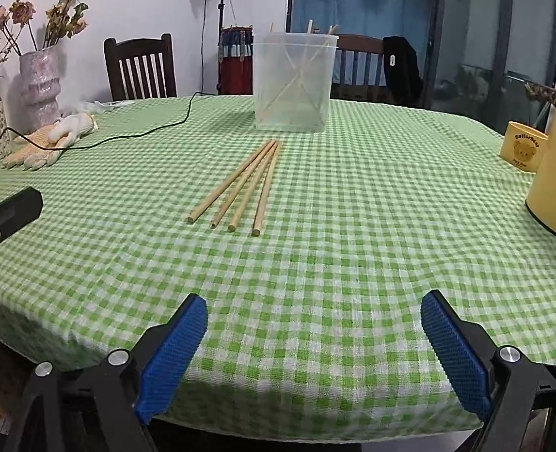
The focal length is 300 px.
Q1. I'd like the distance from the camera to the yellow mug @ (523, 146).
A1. The depth of the yellow mug @ (523, 146) is 39.6 cm.

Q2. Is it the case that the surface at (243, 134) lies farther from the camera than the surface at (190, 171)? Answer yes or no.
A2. Yes.

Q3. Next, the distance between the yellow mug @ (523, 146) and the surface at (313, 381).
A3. A string stretched from the yellow mug @ (523, 146) to the surface at (313, 381) would measure 54.4 cm.

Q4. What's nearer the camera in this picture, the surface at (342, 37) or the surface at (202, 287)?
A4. Of the surface at (342, 37) and the surface at (202, 287), the camera is closer to the surface at (202, 287).

